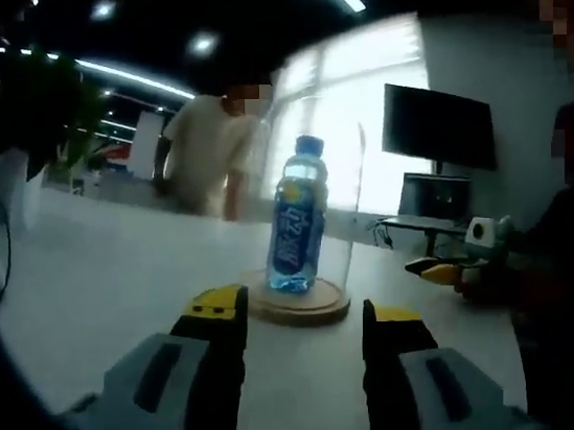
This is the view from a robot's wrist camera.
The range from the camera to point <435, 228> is 0.697 m.
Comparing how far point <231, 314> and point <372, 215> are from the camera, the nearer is point <231, 314>.
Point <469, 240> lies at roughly 0.292 m from the camera.
